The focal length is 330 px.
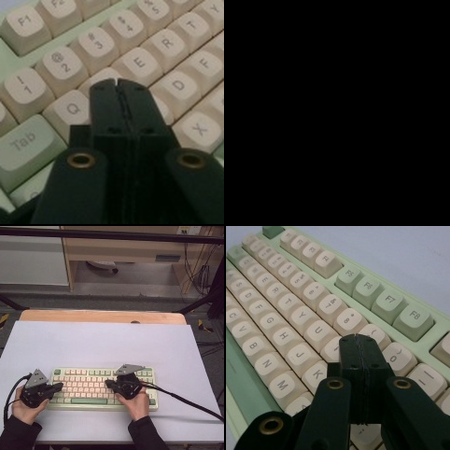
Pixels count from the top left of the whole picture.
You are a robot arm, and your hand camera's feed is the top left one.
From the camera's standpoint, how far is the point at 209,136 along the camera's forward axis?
0.435 ft

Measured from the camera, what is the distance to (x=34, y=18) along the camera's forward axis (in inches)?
5.61

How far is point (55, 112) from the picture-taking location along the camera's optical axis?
127 millimetres

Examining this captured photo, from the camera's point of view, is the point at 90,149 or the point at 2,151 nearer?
the point at 90,149

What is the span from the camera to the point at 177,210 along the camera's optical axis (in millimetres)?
64

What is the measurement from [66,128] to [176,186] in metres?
0.068

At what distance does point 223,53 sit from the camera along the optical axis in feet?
0.516

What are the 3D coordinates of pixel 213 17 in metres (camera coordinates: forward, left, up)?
(0.168, -0.051, 0.047)

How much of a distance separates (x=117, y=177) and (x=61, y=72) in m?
0.069

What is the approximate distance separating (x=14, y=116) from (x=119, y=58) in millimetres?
52

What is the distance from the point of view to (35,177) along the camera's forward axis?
11.7 cm

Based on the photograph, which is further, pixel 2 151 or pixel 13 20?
pixel 13 20

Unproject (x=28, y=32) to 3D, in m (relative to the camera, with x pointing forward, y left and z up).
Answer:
(0.139, 0.037, 0.034)

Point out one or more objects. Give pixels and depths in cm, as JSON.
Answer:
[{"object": "Tab key", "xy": [23, 146], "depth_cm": 11.8}]

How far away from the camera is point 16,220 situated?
0.061 meters

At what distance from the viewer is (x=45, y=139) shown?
120 mm

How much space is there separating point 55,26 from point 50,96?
0.037 m

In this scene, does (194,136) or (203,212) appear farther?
(194,136)
